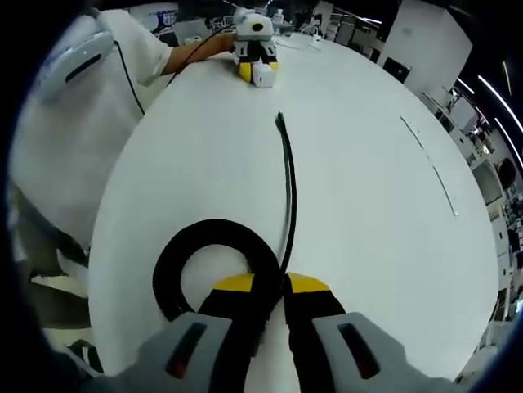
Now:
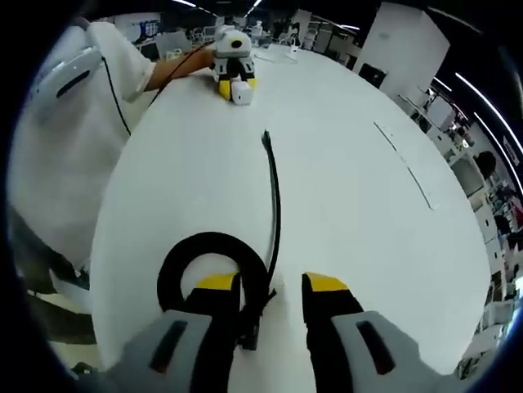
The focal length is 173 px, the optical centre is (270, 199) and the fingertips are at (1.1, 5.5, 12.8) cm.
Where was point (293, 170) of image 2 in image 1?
[312, 156]
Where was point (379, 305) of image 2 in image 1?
[383, 311]
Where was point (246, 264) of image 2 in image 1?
[255, 258]
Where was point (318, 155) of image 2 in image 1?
[340, 144]
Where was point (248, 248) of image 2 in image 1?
[258, 239]
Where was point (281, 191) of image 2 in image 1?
[296, 176]
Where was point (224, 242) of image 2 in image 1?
[232, 232]
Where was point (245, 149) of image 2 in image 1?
[264, 133]
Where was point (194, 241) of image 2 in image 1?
[199, 229]
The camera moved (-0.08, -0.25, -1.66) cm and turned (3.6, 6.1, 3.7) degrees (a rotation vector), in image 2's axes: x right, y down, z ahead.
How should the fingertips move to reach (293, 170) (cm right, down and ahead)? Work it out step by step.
Same point in image 1: (312, 156)
Lens distortion: small
Corrected for the turn = (312, 156) rotated by (-3.6, -6.1, -3.7) degrees = (290, 166)
Disparity in y = 166 - 170 = -4 px, too small to triangulate
Estimated depth ~ 22.2 cm
Right of the camera = (x - centre x) * depth / focal length = (293 - 270) * 22.2 / 173 = 3.0 cm
Down from the camera = (y - centre y) * depth / focal length = (170 - 199) * 22.2 / 173 = -3.7 cm
From the fingertips = (right, down, depth) - fingertips = (3.0, -3.7, 22.2) - (1.1, 5.5, 12.8) = (1.9, -9.2, 9.4) cm
Between the fingers? no
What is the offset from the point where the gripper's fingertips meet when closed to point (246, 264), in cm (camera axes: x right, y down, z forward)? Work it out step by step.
Same point in image 1: (255, 258)
Lens distortion: small
Corrected for the turn = (255, 258) rotated by (-3.6, -6.1, -3.7) degrees = (240, 273)
Disparity in y = 273 - 264 = 9 px, too small to triangulate
Estimated depth ~ 14.0 cm
Right of the camera ~ -2.1 cm
Down from the camera ~ 5.6 cm
From the fingertips = (right, down, depth) - fingertips = (-2.1, 5.6, 14.0) - (1.1, 5.5, 12.8) = (-3.2, 0.1, 1.2) cm
Between the fingers? maybe
